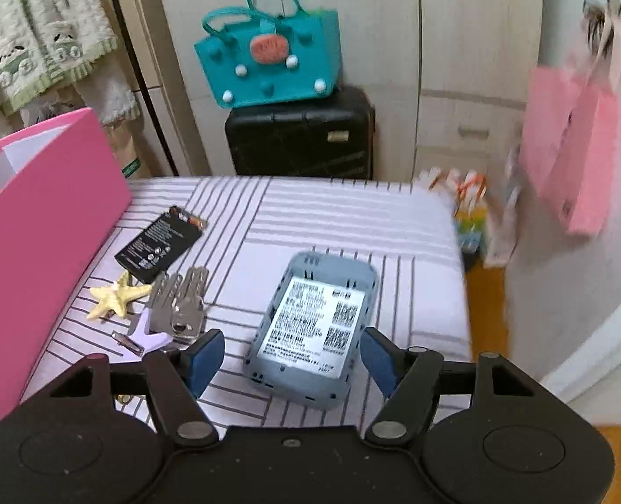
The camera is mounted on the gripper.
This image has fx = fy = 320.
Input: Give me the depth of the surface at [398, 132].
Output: 92 centimetres
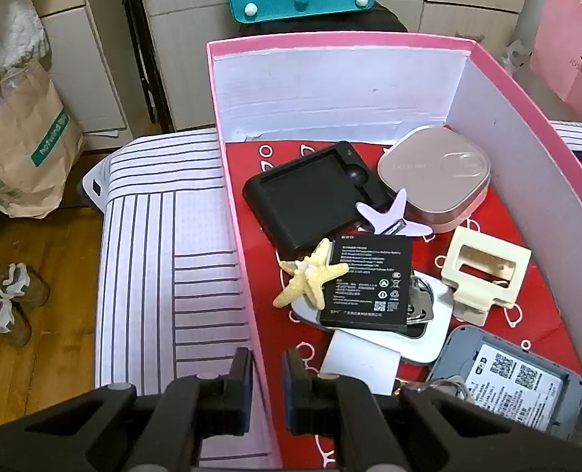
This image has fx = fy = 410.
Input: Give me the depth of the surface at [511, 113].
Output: 25 centimetres
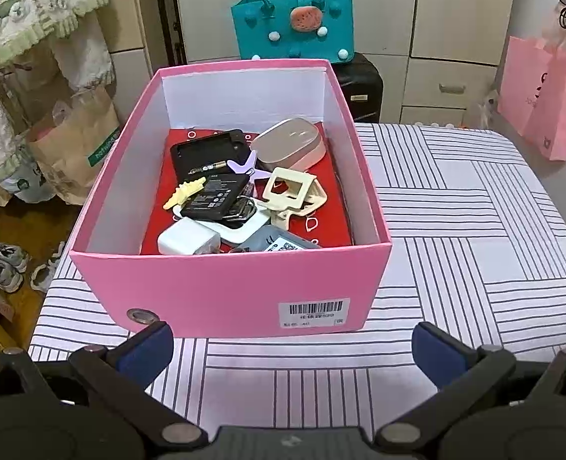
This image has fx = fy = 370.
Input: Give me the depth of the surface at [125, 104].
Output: 128 centimetres
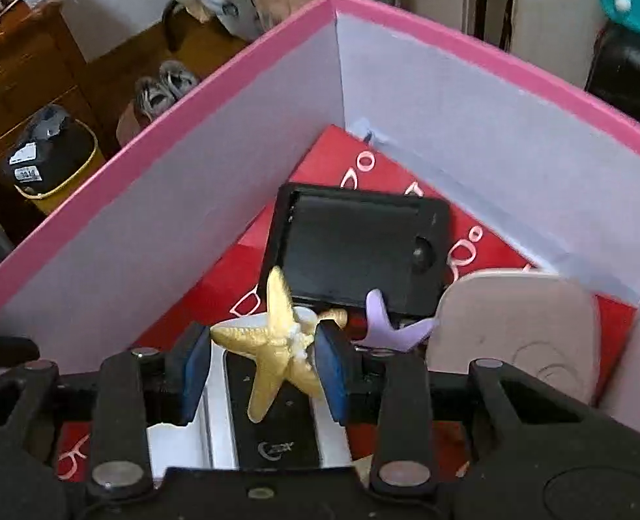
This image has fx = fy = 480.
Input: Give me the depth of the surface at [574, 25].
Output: 75 centimetres
